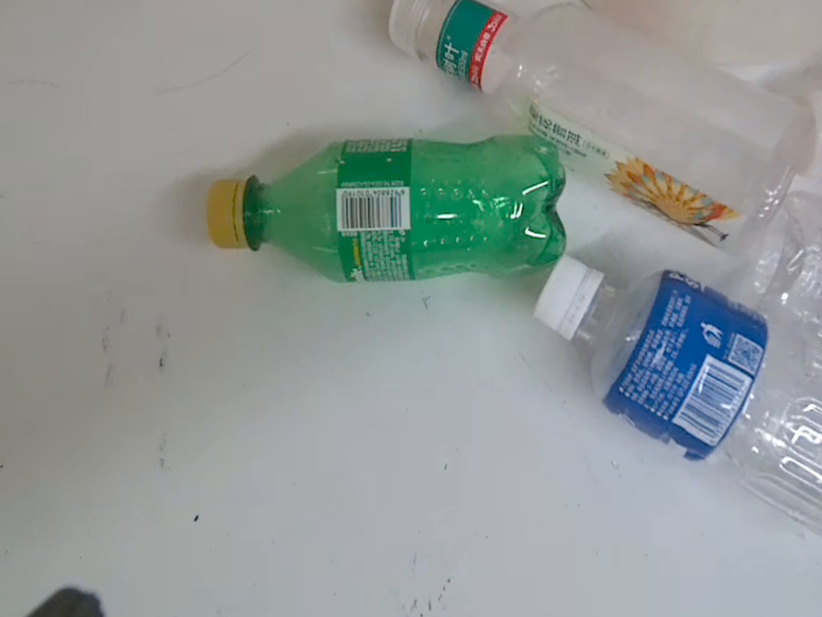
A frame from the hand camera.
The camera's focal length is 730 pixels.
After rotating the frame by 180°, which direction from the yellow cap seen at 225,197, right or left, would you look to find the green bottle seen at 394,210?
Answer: left
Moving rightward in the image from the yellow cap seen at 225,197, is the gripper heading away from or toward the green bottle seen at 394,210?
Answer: toward
